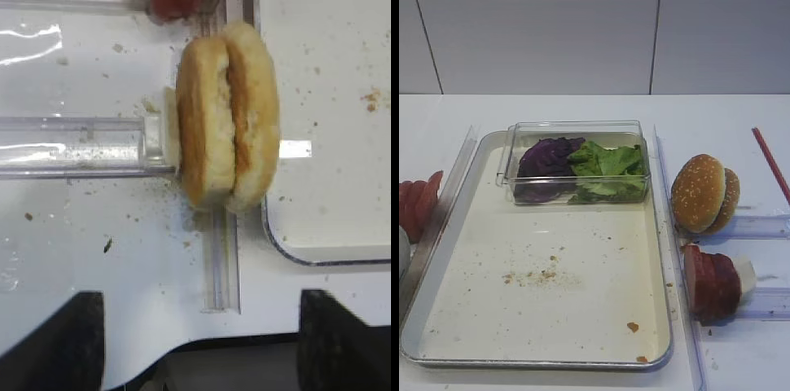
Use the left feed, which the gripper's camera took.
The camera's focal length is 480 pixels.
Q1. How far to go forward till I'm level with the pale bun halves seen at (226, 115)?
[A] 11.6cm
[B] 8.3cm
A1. [A] 11.6cm

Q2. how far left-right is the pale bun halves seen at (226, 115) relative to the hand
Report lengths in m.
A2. 0.013m right

